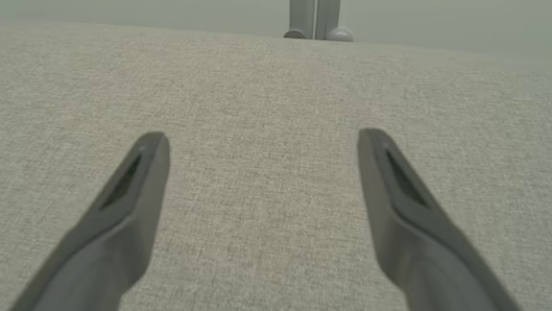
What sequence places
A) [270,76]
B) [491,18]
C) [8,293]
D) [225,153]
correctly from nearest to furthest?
1. [8,293]
2. [225,153]
3. [270,76]
4. [491,18]

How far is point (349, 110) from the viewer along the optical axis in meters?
0.302

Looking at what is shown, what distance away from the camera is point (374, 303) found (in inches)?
7.87

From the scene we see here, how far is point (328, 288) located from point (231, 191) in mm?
69

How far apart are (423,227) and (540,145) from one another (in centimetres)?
24.0

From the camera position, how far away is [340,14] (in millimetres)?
682

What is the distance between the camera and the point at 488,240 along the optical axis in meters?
0.226

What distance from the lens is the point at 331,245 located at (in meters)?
0.220

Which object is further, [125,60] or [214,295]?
[125,60]

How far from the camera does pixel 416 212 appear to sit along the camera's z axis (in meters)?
0.085

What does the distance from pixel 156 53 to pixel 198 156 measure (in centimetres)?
14.7

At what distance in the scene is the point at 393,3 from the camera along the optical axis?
657 millimetres

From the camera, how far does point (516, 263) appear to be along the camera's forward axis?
21.7cm

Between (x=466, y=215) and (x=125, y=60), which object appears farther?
(x=125, y=60)

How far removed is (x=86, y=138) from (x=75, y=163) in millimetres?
22

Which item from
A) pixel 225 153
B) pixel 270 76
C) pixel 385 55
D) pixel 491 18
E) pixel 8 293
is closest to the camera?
pixel 8 293

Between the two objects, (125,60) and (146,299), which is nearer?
(146,299)

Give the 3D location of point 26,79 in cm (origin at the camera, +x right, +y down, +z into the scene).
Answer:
(-18.0, -5.5, 32.5)

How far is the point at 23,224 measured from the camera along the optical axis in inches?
8.72

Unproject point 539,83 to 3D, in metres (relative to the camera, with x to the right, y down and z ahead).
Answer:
(0.189, -0.053, 0.346)

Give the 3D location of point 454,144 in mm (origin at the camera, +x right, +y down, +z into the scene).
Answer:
(102, -7, 279)

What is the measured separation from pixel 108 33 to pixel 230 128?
0.671 ft
